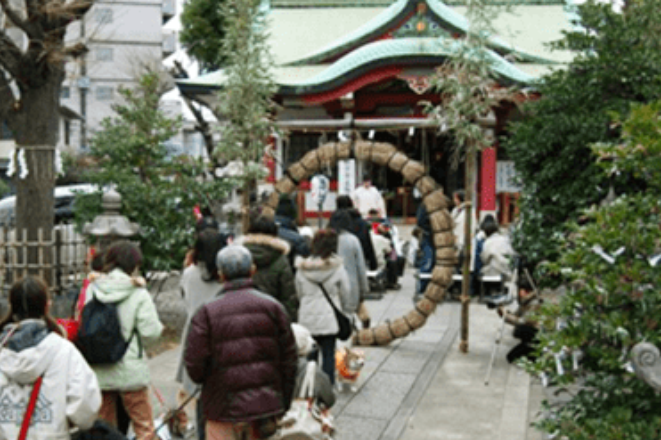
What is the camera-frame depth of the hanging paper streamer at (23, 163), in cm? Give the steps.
Edges: (21, 147), (24, 179)
True span across the line of sight ≈ 43.1 cm
Span in pixels = √((24 - 21)² + (179 - 147)²) = 32 px
Focal length ≈ 850 px
Distance from the camera = focal length × true span / span in pixels = 850 × 43.1 / 32 = 1144.8 cm
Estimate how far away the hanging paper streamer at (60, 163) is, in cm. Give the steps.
Edges: (57, 148), (60, 175)
True span across the line of sight ≈ 38.8 cm
Span in pixels = √((60 - 57)² + (175 - 148)²) = 27 px
Distance from the camera = focal length × true span / span in pixels = 850 × 38.8 / 27 = 1221.5 cm
